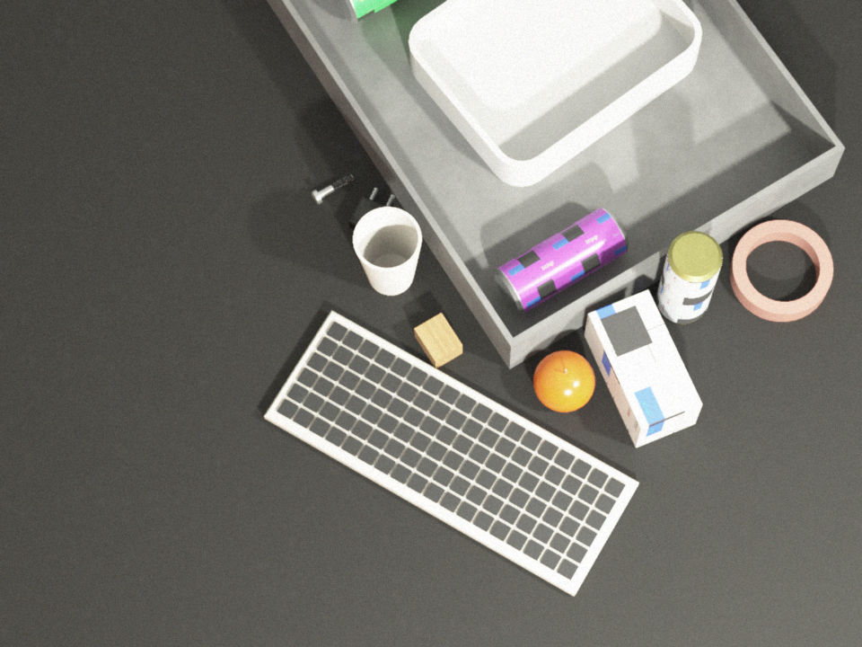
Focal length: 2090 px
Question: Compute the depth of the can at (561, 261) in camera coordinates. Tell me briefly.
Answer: The depth is 2.10m.

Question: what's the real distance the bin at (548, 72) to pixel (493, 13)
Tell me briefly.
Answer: It's about 0.09m.

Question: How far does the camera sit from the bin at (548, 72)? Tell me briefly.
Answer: 2.22m.

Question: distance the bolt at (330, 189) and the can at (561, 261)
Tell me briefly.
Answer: Somewhere around 0.26m.

